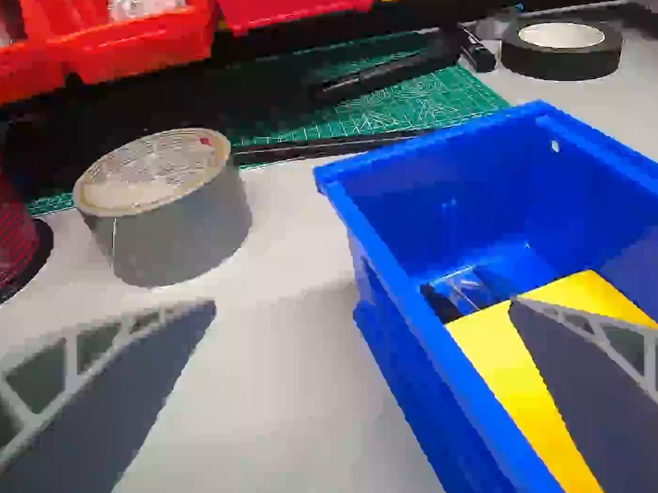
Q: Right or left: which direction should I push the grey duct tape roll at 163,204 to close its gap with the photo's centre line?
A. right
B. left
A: A. right
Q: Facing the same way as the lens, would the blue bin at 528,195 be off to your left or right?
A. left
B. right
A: B. right
